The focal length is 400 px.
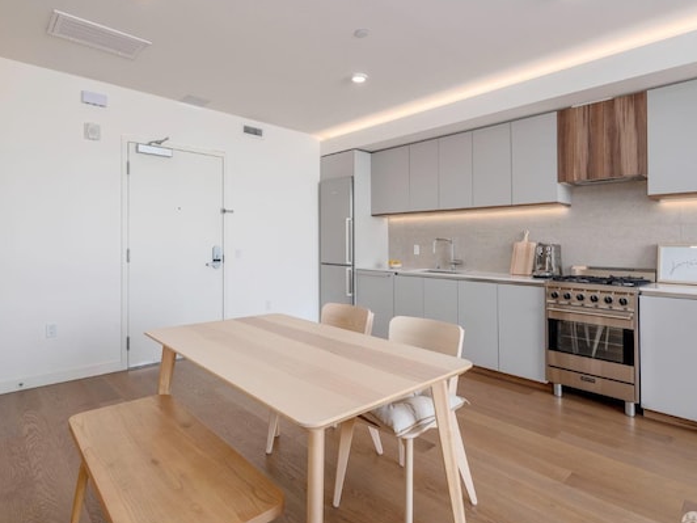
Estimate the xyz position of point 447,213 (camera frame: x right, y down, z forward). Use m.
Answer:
(1.12, -0.55, 4.49)

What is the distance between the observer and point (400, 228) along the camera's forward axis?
5.06 m

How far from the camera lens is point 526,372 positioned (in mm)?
3320

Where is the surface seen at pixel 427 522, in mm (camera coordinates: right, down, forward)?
(343, 1122, 1736)

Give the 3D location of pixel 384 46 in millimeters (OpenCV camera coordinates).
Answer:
(263, -1552, 2853)

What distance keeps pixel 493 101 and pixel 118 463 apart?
3.60 m

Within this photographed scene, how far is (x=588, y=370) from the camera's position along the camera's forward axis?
2.96m

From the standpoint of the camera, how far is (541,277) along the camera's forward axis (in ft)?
11.4

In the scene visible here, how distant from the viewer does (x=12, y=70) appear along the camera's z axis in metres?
3.13

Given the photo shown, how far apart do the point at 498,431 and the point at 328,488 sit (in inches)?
47.7

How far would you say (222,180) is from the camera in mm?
4316

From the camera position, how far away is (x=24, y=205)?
321 cm

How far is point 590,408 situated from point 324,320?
2.09 metres

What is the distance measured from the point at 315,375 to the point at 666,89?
10.4 feet

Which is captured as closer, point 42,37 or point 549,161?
point 42,37

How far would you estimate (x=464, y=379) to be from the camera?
3.59 m

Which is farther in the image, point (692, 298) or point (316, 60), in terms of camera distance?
point (316, 60)

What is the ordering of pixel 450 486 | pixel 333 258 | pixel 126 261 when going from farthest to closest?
1. pixel 333 258
2. pixel 126 261
3. pixel 450 486

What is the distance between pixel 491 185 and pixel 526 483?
2584 mm

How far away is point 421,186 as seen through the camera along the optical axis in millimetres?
4387

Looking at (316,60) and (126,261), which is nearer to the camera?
(316,60)

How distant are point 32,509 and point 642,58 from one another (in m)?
4.31

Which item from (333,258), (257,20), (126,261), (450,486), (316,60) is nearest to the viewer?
(450,486)
